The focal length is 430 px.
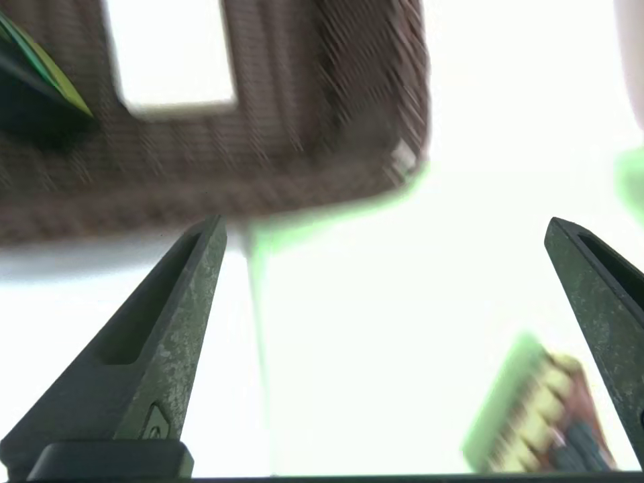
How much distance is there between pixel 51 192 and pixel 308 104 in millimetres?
164

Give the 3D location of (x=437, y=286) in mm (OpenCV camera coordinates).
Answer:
(76, 29, 280)

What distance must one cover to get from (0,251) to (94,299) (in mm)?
97

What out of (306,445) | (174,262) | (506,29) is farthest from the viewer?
(506,29)

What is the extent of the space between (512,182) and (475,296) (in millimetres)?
82

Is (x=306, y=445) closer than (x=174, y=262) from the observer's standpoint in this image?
No

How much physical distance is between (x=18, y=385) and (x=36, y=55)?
0.629 feet

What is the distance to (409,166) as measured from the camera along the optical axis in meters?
0.189

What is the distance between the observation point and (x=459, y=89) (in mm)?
292

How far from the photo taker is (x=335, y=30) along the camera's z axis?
0.259 meters

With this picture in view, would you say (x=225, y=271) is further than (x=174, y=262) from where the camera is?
Yes

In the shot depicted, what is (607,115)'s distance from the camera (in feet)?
0.960

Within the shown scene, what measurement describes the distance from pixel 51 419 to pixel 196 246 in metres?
0.049

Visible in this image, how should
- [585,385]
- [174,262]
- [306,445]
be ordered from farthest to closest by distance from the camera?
[306,445] → [585,385] → [174,262]

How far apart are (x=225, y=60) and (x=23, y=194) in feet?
0.473

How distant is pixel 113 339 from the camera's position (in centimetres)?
8.2

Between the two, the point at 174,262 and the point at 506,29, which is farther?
the point at 506,29

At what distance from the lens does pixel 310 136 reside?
0.919ft

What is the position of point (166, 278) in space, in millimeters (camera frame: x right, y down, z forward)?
(-34, 8, 98)

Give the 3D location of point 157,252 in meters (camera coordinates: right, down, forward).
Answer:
(-0.102, 0.007, 0.279)

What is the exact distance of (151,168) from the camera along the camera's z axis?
27.6cm

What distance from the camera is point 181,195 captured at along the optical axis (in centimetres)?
18.9

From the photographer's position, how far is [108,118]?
27.6cm
